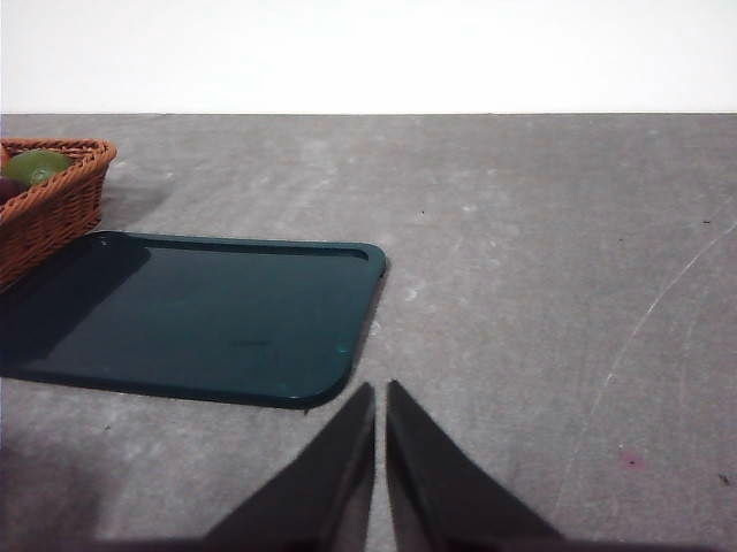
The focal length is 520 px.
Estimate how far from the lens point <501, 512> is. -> 2.8 inches
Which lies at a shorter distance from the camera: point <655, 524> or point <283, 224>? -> point <655, 524>
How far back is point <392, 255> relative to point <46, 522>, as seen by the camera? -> 6.8 inches
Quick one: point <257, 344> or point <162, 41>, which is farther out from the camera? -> point <162, 41>
